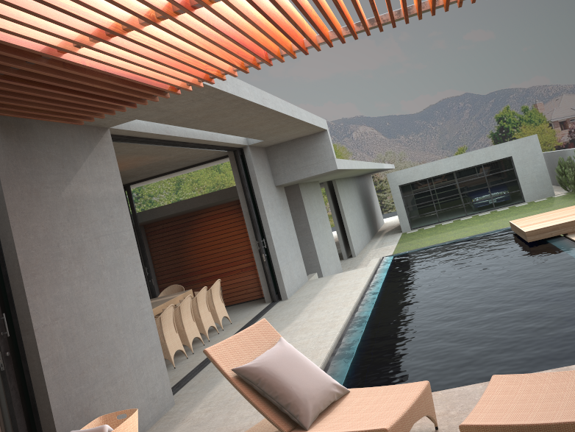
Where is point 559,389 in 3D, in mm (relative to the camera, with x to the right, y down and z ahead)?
(1421, 898, 3514)

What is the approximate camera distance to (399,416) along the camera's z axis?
3.73m

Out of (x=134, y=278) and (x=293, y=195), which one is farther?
(x=293, y=195)

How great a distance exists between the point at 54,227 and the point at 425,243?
1833 cm

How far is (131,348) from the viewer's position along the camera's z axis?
6962 mm

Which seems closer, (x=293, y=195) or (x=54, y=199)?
(x=54, y=199)

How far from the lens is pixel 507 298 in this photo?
849 cm

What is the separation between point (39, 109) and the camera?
17.0 feet

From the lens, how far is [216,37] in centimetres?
448

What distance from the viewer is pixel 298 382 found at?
411 centimetres

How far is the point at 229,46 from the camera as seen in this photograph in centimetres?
478

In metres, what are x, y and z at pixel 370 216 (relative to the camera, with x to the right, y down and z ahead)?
(4.16, 0.02, 32.89)

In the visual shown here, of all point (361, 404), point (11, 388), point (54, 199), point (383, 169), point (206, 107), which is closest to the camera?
point (361, 404)

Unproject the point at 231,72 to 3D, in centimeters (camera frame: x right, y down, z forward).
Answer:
(-48, -124, 554)

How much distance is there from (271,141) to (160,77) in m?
8.90

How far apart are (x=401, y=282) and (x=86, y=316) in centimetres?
686

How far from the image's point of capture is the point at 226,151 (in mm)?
13375

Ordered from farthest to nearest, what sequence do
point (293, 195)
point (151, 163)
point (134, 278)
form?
point (293, 195)
point (151, 163)
point (134, 278)

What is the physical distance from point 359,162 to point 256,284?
4.88 m

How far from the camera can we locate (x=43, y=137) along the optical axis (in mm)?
6228

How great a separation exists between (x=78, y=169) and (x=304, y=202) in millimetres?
11256

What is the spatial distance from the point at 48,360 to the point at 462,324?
4.60m
